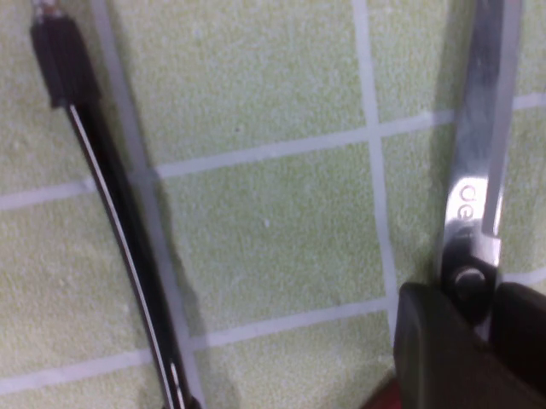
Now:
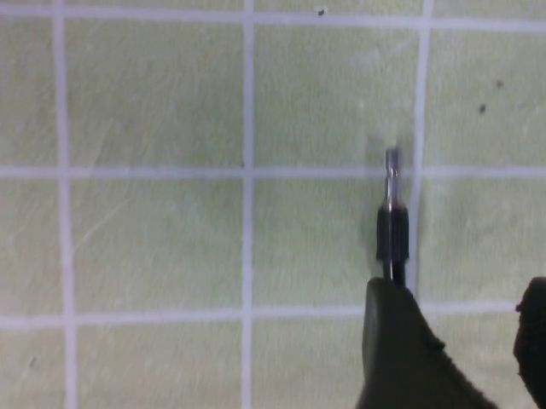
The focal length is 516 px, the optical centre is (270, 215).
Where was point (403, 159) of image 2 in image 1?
out of view
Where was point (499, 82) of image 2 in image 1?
out of view
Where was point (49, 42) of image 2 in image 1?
out of view
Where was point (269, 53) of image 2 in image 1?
out of view
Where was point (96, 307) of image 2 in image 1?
out of view
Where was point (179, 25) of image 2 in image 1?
out of view
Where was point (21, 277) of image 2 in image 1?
out of view
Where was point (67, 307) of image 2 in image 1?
out of view
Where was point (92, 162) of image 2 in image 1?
out of view
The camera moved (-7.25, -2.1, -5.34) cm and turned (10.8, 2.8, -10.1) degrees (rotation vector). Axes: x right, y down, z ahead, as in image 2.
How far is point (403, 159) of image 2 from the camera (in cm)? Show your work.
Same point in image 1: out of view, so can't triangulate
Estimated depth ≈ 15.4 cm
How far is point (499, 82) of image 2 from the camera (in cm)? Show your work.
Same point in image 1: out of view, so can't triangulate
Estimated depth ≈ 15.4 cm
